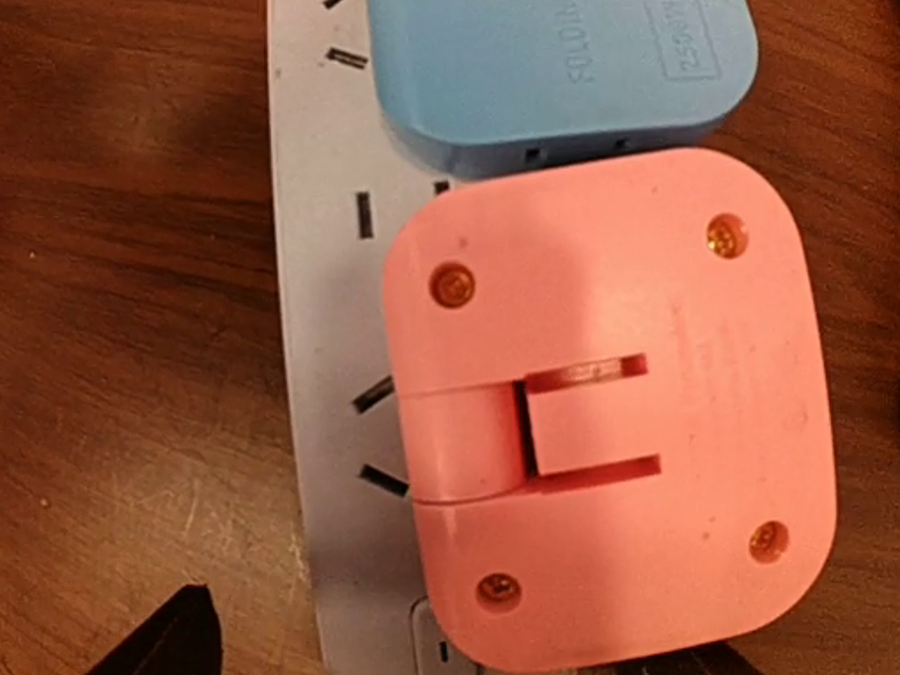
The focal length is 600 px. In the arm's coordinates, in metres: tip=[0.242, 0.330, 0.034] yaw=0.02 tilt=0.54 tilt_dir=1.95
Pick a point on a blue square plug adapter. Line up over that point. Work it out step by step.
Blue square plug adapter: at (562, 20)
Going straight down, the gripper lands at: (417, 622)
Error right in the image ~ 0.027 m
Error up in the image ~ 0.090 m
Image right, in the arm's axes = (cos(yaw), sin(yaw)) = (cos(0.02), sin(0.02)) = (1.000, 0.020)
Image up, in the arm's axes = (-sin(yaw), cos(yaw)) = (-0.020, 1.000)
Move = error right * image right + error up * image up = 0.027 * (1.000, 0.020) + 0.090 * (-0.020, 1.000) = (0.025, 0.091) m
Goal = tip + move = (0.242, 0.330) + (0.025, 0.091) = (0.267, 0.421) m
Distance to move = sqrt(0.025**2 + 0.091**2) = 0.094 m
Lined up before moving (within 0.02 m)? 0.094 >= 0.02, so no
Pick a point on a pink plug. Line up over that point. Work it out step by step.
Pink plug: at (605, 332)
Going straight down, the gripper lands at: (417, 622)
Error right in the image ~ 0.029 m
Error up in the image ~ 0.048 m
Image right, in the arm's axes = (cos(yaw), sin(yaw)) = (cos(0.02), sin(0.02)) = (1.000, 0.020)
Image up, in the arm's axes = (-sin(yaw), cos(yaw)) = (-0.020, 1.000)
Move = error right * image right + error up * image up = 0.029 * (1.000, 0.020) + 0.048 * (-0.020, 1.000) = (0.028, 0.049) m
Goal = tip + move = (0.242, 0.330) + (0.028, 0.049) = (0.270, 0.379) m
Distance to move = sqrt(0.028**2 + 0.049**2) = 0.056 m
Lined up before moving (within 0.02 m)? 0.056 >= 0.02, so no
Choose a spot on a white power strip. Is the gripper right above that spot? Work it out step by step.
White power strip: at (349, 188)
Going straight down, the gripper lands at: (417, 622)
Error right in the image ~ -0.008 m
Error up in the image ~ 0.073 m
Image right, in the arm's axes = (cos(yaw), sin(yaw)) = (cos(0.02), sin(0.02)) = (1.000, 0.020)
Image up, in the arm's axes = (-sin(yaw), cos(yaw)) = (-0.020, 1.000)
Move = error right * image right + error up * image up = -0.008 * (1.000, 0.020) + 0.073 * (-0.020, 1.000) = (-0.009, 0.073) m
Goal = tip + move = (0.242, 0.330) + (-0.009, 0.073) = (0.233, 0.403) m
Distance to move = sqrt((-0.009)**2 + 0.073**2) = 0.074 m
Lined up (within 0.02 m)? 0.074 >= 0.02, so no
